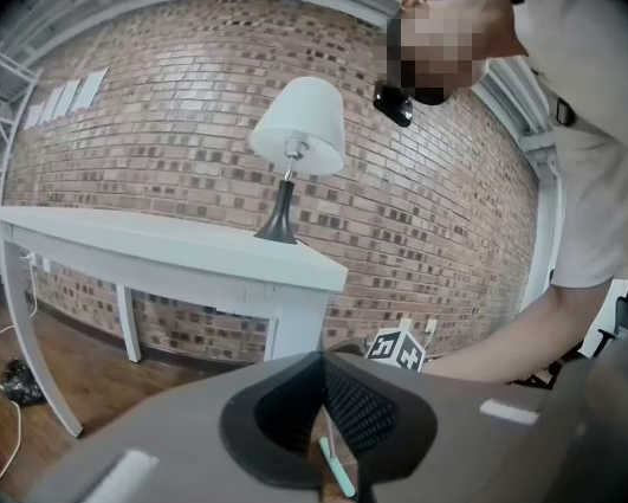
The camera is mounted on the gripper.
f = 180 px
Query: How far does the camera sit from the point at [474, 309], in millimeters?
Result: 1152
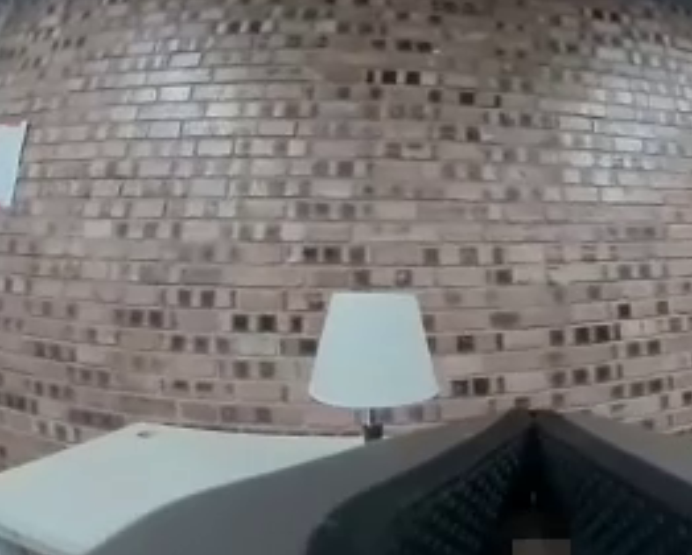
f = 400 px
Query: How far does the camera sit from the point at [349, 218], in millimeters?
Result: 1140
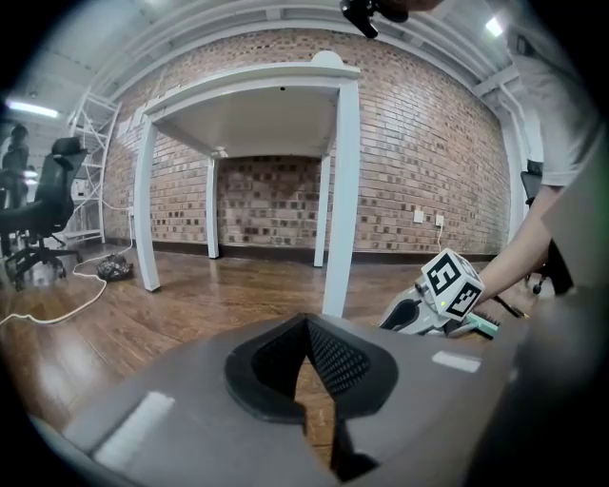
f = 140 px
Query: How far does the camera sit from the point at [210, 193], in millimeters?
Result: 823
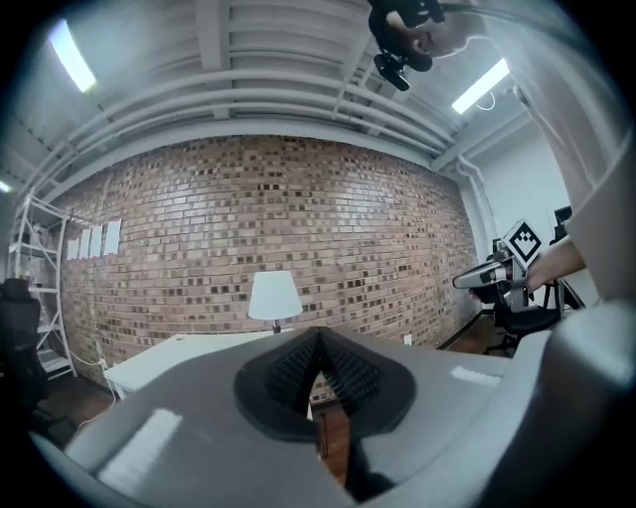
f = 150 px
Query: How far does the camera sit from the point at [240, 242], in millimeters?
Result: 947
